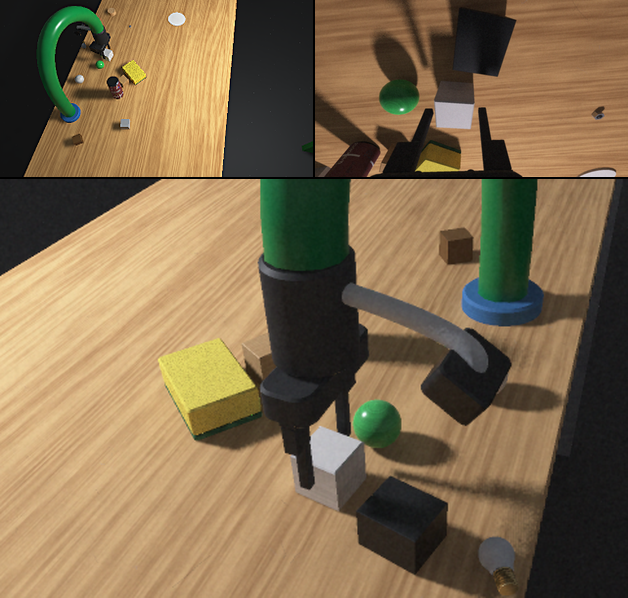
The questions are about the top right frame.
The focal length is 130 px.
For alignment with the nut, what lateral step should the arm take? 21.8 centimeters to the right
Looking down the gripper's axis, how far ahead of the tips is the nut? 2.4 centimeters
